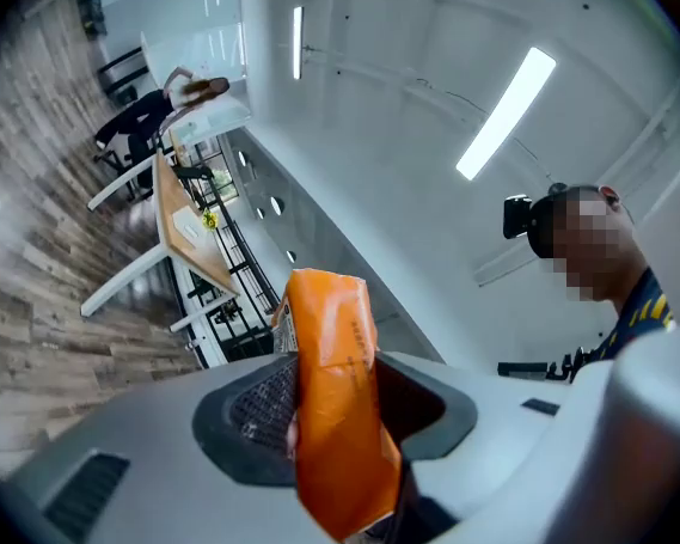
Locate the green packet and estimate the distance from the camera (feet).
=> I can't see the green packet here.
How long would a straight line from the spot at pixel (428,244) to the packet at (334,419) be?
=> Measured in 3D, the distance from the spot at pixel (428,244) to the packet at (334,419) is 9.1 feet.
What depth does the camera see the spot at pixel (433,226) at?
=> From the lens, the spot at pixel (433,226) is about 8.4 feet away.
